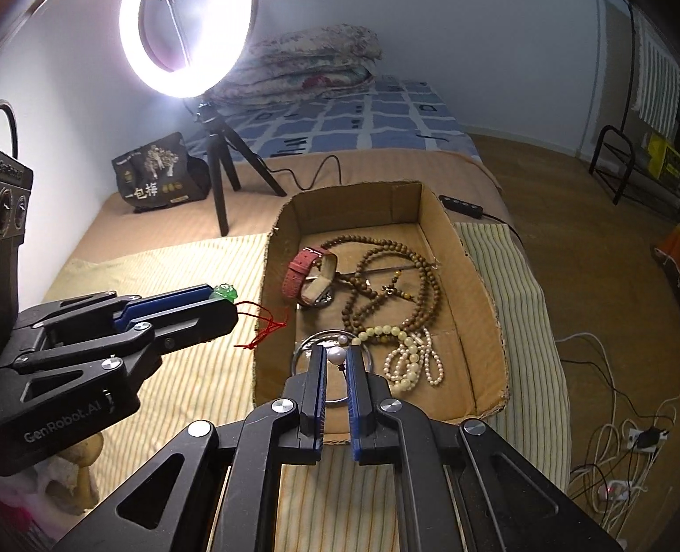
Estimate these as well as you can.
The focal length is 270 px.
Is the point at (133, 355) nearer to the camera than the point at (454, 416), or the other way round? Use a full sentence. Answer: Between the point at (454, 416) and the point at (133, 355), the lens is nearest to the point at (133, 355).
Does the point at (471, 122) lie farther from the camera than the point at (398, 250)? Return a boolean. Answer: True
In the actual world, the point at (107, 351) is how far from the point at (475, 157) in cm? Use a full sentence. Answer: The vector from the point at (107, 351) to the point at (475, 157) has a length of 62.9 centimeters.
